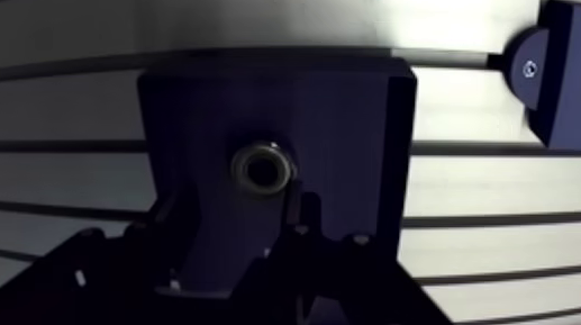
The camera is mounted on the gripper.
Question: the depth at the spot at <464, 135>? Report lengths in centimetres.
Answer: approx. 21.8 cm

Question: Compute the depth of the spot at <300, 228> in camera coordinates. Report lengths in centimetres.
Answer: approx. 13.3 cm

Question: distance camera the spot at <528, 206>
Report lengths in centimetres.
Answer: approx. 23.6 cm

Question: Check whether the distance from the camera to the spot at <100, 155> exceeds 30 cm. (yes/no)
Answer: no

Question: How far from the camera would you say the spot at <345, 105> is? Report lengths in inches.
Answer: approx. 8.2 in

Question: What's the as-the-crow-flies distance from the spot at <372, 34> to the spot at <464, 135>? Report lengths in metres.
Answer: approx. 0.075 m

